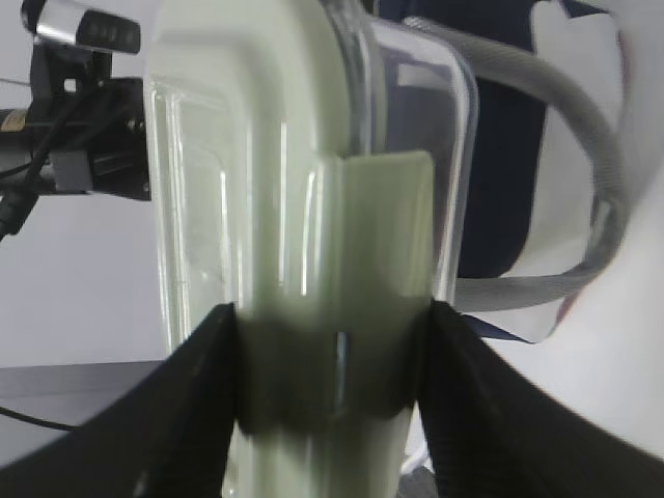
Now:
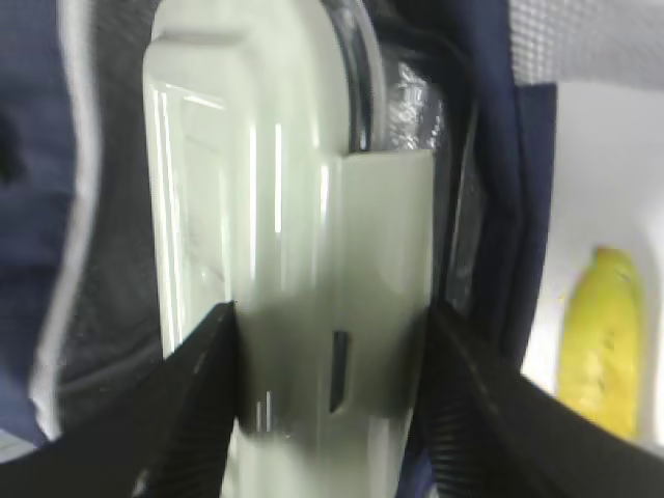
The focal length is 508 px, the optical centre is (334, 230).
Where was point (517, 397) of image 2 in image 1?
on the gripper
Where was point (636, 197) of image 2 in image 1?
out of view
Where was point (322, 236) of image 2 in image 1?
moved
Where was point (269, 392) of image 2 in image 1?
moved
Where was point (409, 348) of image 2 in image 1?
on the gripper
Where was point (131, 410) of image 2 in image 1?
on the gripper
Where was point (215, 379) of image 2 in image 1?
on the gripper
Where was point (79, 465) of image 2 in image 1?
on the gripper
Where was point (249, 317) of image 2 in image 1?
moved
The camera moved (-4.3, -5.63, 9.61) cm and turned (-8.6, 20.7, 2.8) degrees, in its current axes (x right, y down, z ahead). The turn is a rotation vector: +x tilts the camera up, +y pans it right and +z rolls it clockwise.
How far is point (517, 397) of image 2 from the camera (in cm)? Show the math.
Match in image 1: it moves with the camera, so can't triangulate
Estimated depth ≈ 7.9 cm
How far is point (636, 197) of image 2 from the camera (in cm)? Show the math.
Match in image 1: out of view, so can't triangulate
Estimated depth ≈ 24.3 cm
